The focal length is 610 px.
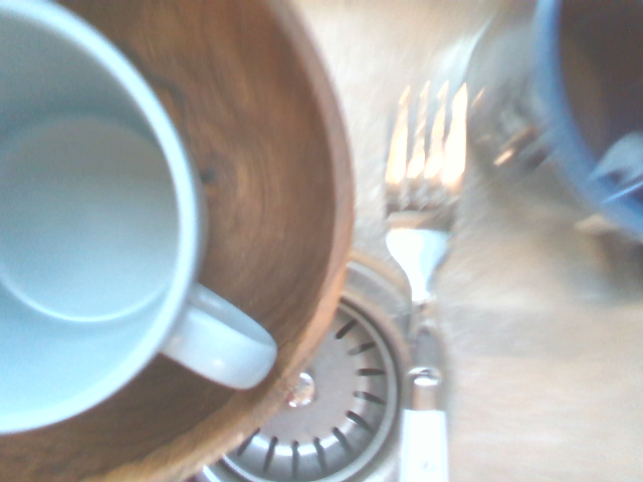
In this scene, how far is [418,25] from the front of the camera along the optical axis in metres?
0.226

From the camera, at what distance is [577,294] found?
9.15 inches

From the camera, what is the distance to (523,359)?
0.758 feet

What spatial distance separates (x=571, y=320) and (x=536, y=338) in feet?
0.051

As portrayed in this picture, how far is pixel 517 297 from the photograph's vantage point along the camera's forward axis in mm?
229

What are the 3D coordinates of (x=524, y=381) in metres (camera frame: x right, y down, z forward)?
(0.076, 0.055, 0.231)

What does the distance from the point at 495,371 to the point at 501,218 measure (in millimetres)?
58

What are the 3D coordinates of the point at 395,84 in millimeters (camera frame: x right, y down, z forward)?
(27, -56, 227)

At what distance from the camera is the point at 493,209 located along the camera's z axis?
229 millimetres

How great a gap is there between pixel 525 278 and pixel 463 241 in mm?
28

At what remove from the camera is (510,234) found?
0.753 feet

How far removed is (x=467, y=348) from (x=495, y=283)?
0.088ft

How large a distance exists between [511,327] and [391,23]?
0.122 metres

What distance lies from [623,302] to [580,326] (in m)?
0.018

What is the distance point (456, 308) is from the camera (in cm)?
23.0

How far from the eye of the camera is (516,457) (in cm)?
23.0

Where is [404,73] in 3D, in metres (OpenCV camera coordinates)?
(0.030, -0.060, 0.227)

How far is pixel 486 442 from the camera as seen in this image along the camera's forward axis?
0.230m
